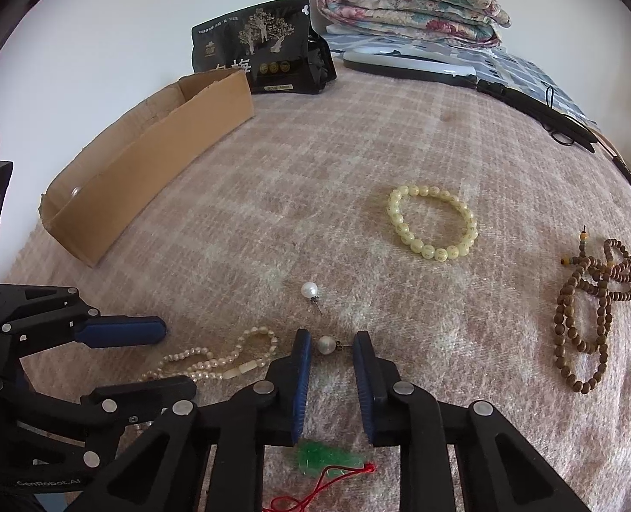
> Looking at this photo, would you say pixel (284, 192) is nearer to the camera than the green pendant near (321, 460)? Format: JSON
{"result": false}
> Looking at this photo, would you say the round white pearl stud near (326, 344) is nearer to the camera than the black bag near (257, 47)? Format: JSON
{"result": true}
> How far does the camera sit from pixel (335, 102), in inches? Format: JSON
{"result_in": 10.8}
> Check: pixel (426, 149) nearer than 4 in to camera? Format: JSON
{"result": false}
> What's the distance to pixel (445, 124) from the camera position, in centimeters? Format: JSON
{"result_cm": 22.5}
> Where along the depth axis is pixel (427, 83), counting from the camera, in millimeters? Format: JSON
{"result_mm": 308}
